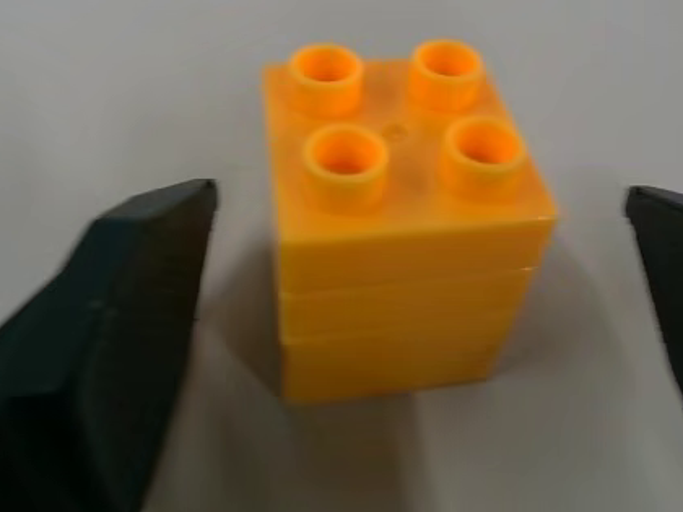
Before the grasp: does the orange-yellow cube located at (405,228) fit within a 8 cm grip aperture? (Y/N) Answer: Y
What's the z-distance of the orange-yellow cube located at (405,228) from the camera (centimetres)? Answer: 7.5 cm
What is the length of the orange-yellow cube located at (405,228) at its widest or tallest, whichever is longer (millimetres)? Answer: 50 mm
